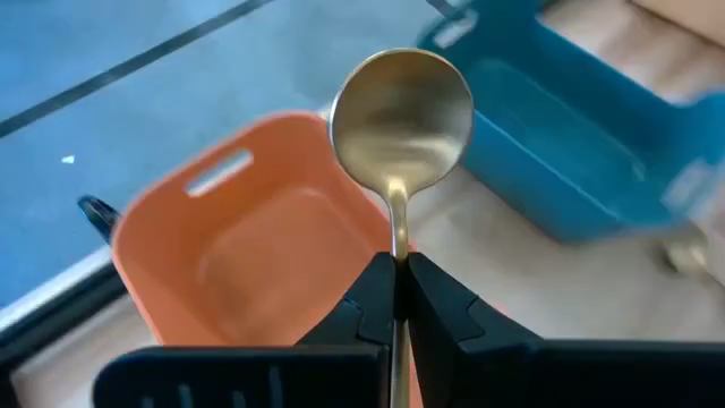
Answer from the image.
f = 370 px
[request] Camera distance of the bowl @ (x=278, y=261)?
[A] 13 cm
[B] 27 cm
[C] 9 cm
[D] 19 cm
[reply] [B]
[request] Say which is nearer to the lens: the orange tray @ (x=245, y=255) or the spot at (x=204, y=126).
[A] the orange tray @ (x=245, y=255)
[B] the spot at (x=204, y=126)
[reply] [A]
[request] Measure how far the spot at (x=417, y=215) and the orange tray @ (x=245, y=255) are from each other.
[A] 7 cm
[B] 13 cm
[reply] [B]
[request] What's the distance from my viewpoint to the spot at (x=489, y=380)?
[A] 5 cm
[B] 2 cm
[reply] [A]
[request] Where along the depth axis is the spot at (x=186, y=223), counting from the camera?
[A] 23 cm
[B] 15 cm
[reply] [A]
